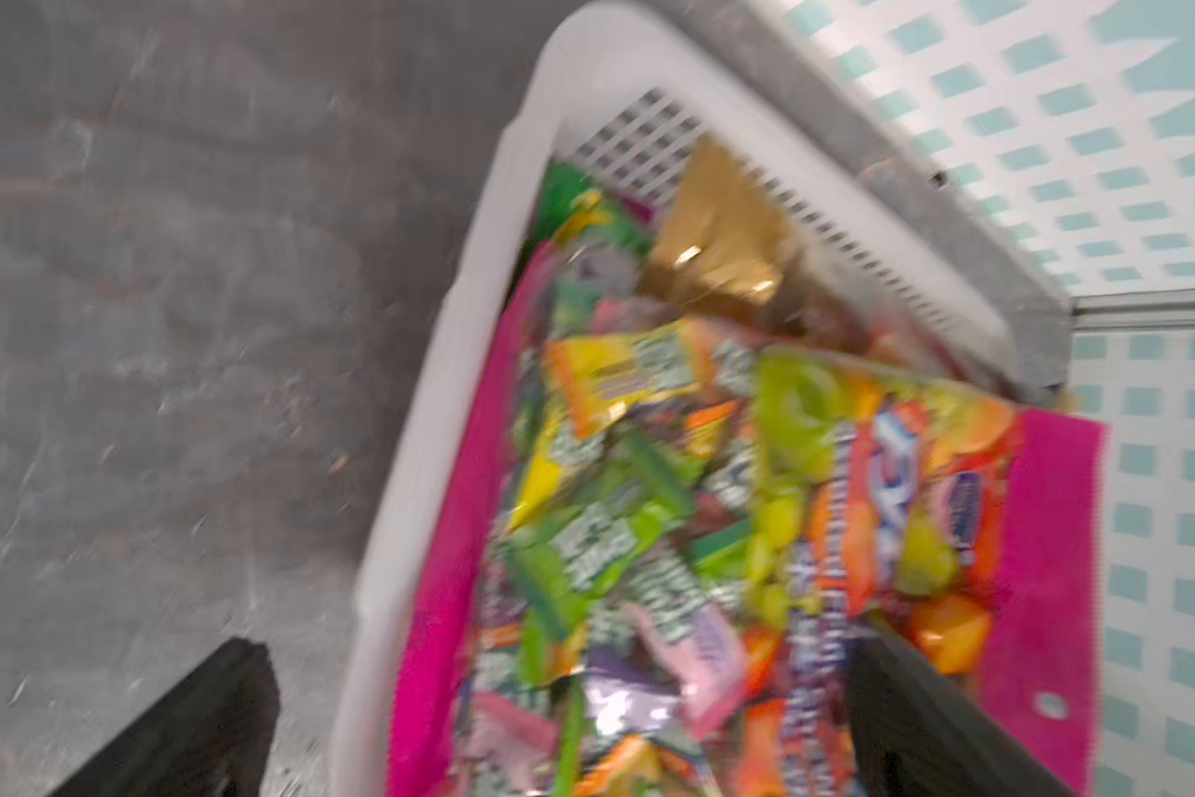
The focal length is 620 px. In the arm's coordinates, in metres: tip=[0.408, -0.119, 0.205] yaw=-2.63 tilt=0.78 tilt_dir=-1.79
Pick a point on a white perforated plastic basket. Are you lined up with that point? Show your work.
White perforated plastic basket: pixel (627, 96)
Going straight down, the gripper lands at: (374, 550)
Offset right in the picture ≈ 0.092 m
Offset up in the picture ≈ 0.142 m
Picture right, in the arm's axes = (cos(yaw), sin(yaw)) = (cos(-2.63), sin(-2.63)) = (-0.872, -0.490)
Picture up, in the arm's axes = (-sin(yaw), cos(yaw)) = (0.490, -0.872)
Move = offset right · picture right + offset up · picture up = 0.092 · (-0.872, -0.490) + 0.142 · (0.490, -0.872) = (-0.011, -0.169) m
Goal = tip + move = (0.408, -0.119) + (-0.011, -0.169) = (0.397, -0.288) m
Length of the move = √((-0.011)² + (-0.169)²) = 0.169 m
Lined up (within 0.02 m)? 0.169 ≥ 0.02, so no
